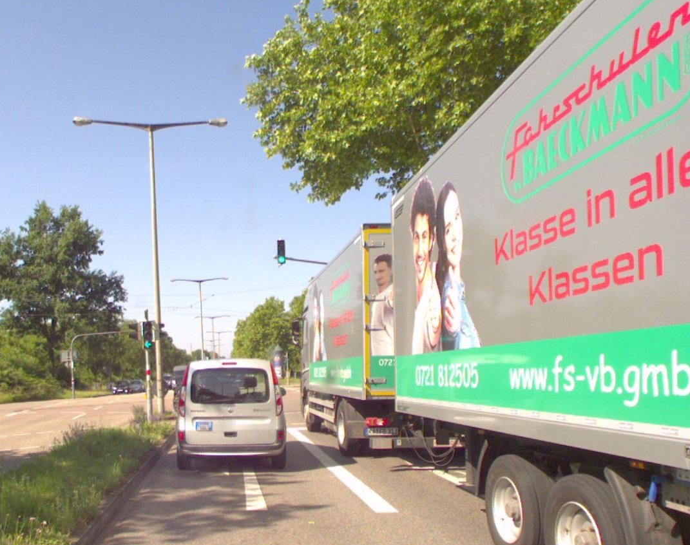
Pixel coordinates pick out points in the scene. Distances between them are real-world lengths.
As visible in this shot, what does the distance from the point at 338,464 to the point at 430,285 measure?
447 centimetres

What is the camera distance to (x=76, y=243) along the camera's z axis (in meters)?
68.6

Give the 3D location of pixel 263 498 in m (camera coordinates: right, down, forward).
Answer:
(-0.96, 2.66, 7.22)

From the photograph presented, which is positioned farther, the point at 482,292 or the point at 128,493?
the point at 128,493

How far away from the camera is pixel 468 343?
18.8ft

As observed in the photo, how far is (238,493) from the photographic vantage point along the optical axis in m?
7.53

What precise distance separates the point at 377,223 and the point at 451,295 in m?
3.85

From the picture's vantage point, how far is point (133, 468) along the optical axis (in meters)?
8.16

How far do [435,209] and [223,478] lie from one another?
15.3 ft

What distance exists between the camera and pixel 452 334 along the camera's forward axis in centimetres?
614

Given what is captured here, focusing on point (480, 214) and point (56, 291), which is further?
point (56, 291)

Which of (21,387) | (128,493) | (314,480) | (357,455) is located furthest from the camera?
(21,387)

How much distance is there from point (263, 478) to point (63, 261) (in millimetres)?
60606

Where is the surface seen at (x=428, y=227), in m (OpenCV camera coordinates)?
(0.79, -0.43, 6.79)

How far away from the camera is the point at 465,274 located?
5893 millimetres

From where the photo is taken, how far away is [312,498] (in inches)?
285

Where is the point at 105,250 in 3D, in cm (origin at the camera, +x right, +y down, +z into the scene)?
(-2821, -294, 7087)

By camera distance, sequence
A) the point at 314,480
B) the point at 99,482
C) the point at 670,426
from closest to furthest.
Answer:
the point at 670,426 < the point at 99,482 < the point at 314,480

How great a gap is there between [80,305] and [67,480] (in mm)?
64314

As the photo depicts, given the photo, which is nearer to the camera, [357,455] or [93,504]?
[93,504]

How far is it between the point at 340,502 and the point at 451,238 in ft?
10.5

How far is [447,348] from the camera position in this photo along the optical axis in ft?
20.5

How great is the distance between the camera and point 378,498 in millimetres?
7417
